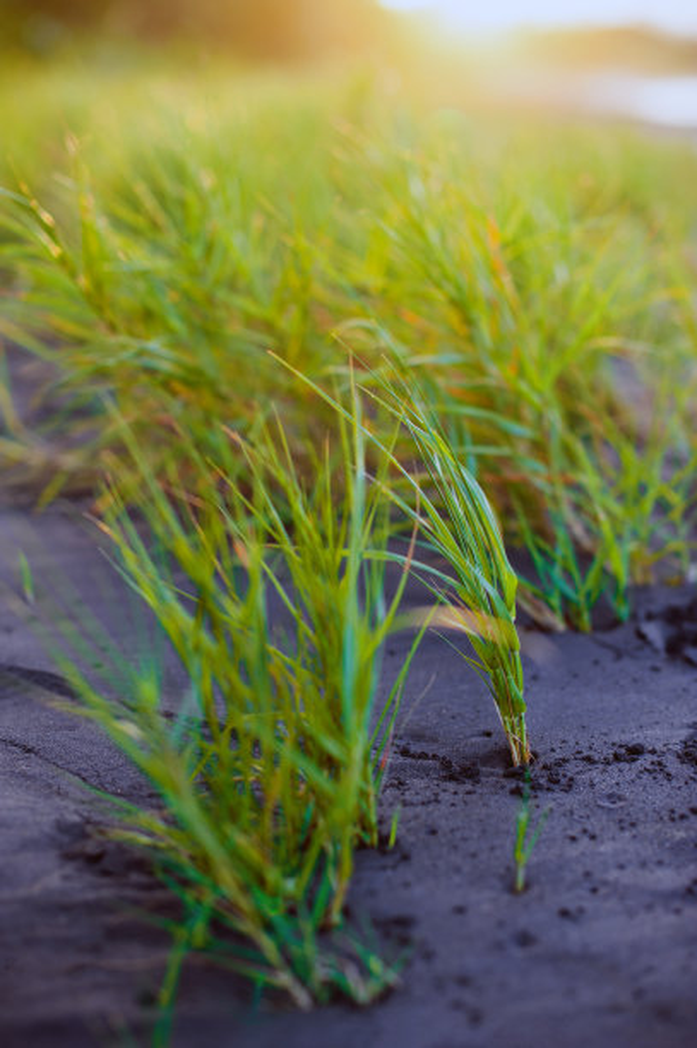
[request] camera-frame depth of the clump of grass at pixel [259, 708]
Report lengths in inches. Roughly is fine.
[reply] Roughly 31 inches.
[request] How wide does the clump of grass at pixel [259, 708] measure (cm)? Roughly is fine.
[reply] Around 17 centimetres, I'd say.
